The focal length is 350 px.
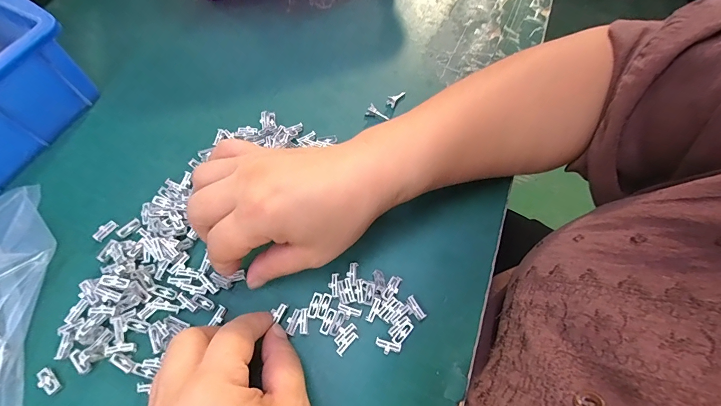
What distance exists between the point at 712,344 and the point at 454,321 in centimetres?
12.3

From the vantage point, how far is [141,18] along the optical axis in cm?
36.0

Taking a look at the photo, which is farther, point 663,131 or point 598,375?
point 663,131

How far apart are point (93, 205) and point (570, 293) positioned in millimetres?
334

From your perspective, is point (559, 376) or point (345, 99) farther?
point (345, 99)

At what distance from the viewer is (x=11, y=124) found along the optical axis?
0.859 feet

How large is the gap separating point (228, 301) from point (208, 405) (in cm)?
9.1

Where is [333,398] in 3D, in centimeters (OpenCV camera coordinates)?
(-1.6, 11.8, 21.3)

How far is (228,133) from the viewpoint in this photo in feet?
0.961

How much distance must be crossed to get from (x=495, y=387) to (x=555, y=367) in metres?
0.041

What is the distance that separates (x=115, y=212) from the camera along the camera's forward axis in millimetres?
268

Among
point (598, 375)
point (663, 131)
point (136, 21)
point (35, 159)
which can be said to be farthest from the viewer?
point (136, 21)

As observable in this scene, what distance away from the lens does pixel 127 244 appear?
0.247m

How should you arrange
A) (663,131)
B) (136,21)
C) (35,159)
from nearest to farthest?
(663,131), (35,159), (136,21)

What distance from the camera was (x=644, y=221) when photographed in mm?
191

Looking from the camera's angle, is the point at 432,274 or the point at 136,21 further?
the point at 136,21

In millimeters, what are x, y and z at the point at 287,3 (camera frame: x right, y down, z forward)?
(-75, -206, 368)

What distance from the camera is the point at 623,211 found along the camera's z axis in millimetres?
205

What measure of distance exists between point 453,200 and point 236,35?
0.855 ft

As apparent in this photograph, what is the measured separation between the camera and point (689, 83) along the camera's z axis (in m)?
0.199

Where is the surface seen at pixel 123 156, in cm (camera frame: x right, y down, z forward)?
(-19.3, -3.7, 28.8)

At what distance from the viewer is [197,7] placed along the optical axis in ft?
1.191

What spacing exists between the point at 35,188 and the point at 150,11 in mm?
209
